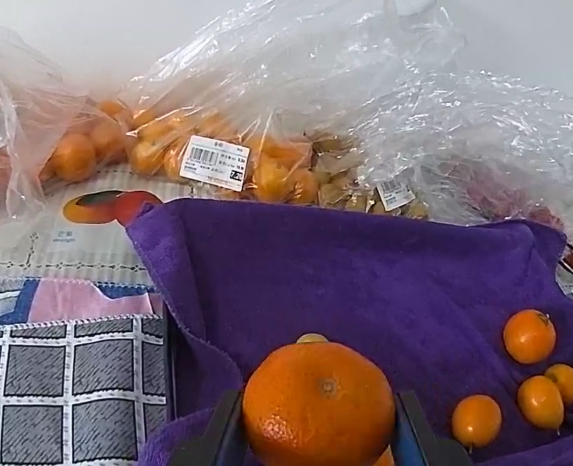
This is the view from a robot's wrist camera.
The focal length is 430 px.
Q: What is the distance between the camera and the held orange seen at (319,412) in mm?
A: about 94 millimetres
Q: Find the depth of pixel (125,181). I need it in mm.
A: about 353 millimetres
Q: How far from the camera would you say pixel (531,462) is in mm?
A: about 193 millimetres
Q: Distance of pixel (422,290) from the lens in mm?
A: about 322 millimetres
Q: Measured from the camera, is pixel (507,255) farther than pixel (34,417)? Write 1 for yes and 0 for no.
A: 1
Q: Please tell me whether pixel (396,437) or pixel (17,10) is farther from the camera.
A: pixel (17,10)
